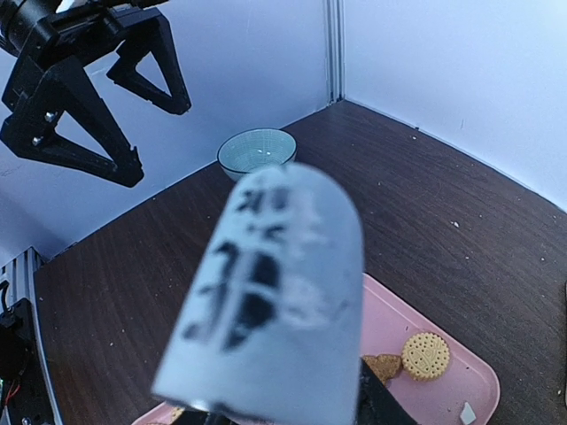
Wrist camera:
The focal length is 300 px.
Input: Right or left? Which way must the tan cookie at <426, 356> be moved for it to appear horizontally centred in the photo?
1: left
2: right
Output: 1: left
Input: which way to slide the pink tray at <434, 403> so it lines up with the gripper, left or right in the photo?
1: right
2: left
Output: 2: left
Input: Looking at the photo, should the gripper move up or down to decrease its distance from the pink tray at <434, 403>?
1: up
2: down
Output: 2: down
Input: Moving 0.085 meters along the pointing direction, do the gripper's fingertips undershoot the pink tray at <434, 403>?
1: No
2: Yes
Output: 1: No
